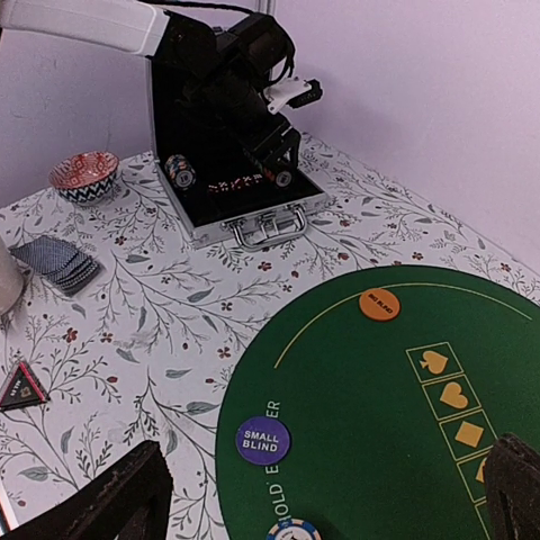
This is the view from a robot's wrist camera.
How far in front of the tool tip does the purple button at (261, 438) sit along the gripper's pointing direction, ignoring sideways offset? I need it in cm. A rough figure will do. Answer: about 15 centimeters
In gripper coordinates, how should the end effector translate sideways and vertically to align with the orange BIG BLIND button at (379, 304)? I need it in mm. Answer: right 67 millimeters and down 141 millimeters
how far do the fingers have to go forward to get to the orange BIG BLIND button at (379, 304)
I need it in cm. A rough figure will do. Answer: about 32 centimeters
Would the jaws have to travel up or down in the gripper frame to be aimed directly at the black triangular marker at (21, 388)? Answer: down
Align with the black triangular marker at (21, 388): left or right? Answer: left
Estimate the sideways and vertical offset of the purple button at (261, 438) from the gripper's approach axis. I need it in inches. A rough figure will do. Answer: left 2 inches and down 7 inches
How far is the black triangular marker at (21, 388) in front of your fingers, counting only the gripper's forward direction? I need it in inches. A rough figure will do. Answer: about 6 inches
